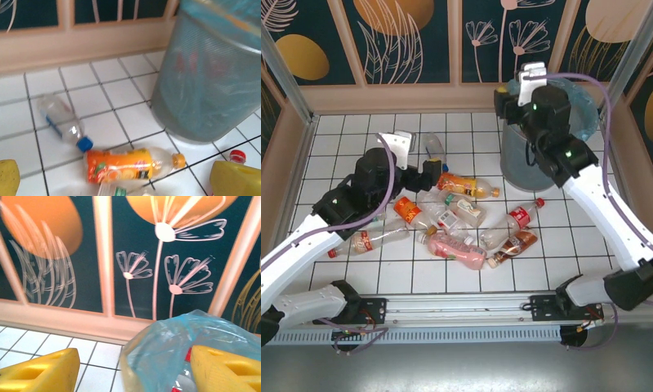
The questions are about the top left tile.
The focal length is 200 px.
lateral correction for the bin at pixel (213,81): Right.
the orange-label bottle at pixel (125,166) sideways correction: 2 cm right.
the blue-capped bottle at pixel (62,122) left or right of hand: Left.
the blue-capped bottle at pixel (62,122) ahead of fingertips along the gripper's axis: 30 cm.
